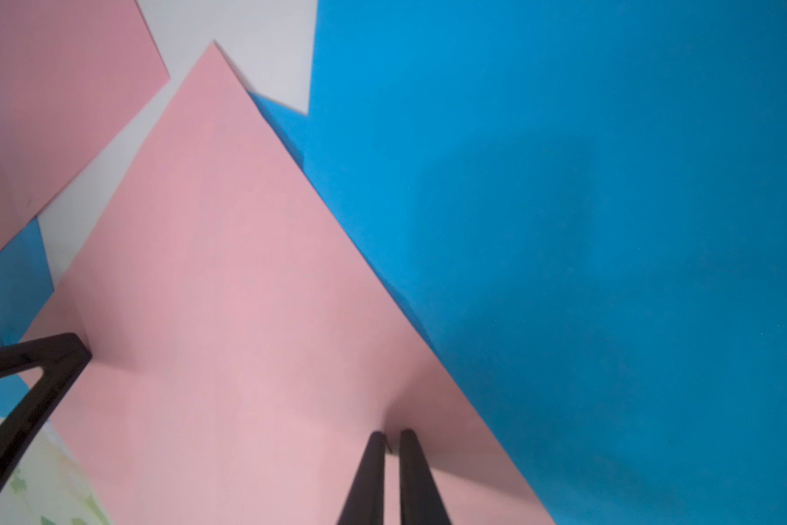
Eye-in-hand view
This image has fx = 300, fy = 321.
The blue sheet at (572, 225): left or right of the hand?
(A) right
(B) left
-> (A) right
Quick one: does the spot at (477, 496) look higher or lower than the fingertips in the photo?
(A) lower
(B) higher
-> (A) lower
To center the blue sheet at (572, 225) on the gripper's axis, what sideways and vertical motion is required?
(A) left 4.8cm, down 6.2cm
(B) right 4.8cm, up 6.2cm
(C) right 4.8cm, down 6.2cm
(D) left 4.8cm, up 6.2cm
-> (B) right 4.8cm, up 6.2cm
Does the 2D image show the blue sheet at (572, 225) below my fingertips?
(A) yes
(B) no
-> (B) no
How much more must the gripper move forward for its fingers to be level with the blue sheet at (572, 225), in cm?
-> 1.4cm
